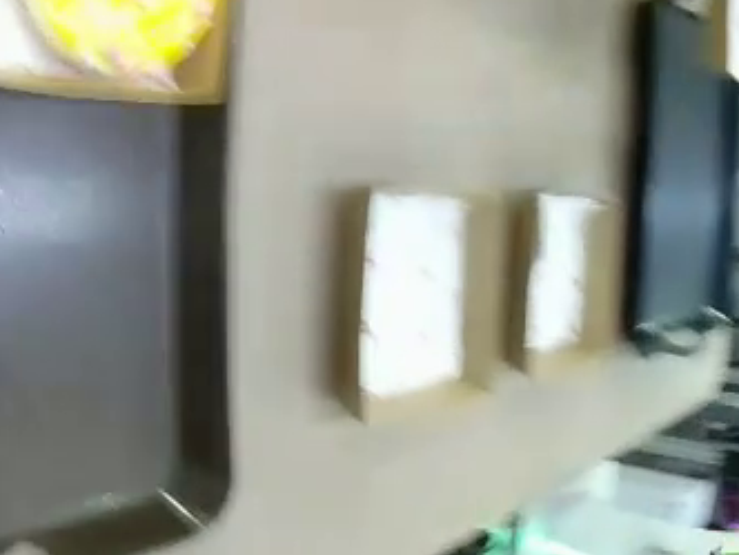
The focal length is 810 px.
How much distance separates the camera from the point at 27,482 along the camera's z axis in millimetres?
346

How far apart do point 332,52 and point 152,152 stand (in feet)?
0.445

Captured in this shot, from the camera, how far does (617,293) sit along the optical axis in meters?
0.756

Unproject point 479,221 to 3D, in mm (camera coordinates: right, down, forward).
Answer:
(79, -41, 579)

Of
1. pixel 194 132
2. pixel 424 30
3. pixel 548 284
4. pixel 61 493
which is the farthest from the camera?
pixel 548 284

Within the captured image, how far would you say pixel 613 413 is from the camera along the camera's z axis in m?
0.778

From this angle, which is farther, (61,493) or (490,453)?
(490,453)

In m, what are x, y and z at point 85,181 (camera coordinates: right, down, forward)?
(-0.132, -0.045, 0.357)

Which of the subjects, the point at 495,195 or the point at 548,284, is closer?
the point at 495,195

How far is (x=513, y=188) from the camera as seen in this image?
60.6 centimetres

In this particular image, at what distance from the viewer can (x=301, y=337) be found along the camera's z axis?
46.7 cm

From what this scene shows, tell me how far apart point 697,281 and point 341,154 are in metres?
0.583

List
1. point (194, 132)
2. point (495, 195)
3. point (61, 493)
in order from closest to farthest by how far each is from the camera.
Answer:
point (61, 493) → point (194, 132) → point (495, 195)

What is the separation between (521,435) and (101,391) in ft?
1.274

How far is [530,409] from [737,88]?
53.2 cm

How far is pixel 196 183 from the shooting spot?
1.277ft

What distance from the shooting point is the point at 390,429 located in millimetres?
533

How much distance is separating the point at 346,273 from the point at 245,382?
0.305 feet

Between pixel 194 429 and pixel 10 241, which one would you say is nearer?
pixel 10 241

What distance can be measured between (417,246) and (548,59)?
212 millimetres

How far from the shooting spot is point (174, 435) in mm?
406

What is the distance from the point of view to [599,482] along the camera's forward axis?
1077 mm

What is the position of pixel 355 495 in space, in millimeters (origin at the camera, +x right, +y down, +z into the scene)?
(-11, 141, 512)
